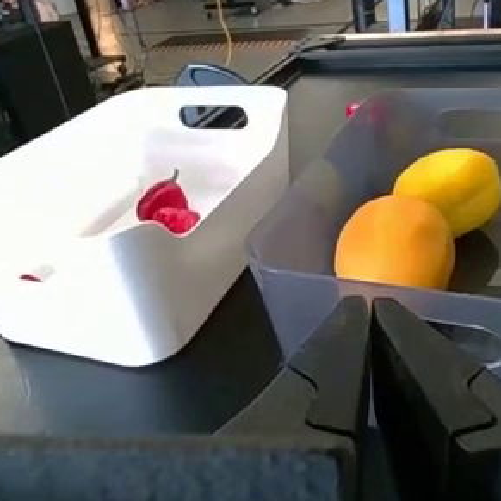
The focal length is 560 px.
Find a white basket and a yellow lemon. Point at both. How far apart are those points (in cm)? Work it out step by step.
White basket: at (37, 216), depth ~ 34.8 cm
Yellow lemon: at (453, 178), depth ~ 30.4 cm
Offset in the image plane ~ 25.1 cm
Depth offset = 34.8 - 30.4 = 4.4 cm
Total distance = sqrt(offset in the image plane**2 + depth offset**2) = sqrt(25.1**2 + 4.4**2) = 25.5 cm
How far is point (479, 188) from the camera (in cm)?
30.7
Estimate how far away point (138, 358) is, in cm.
27.2
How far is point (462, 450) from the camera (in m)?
0.06
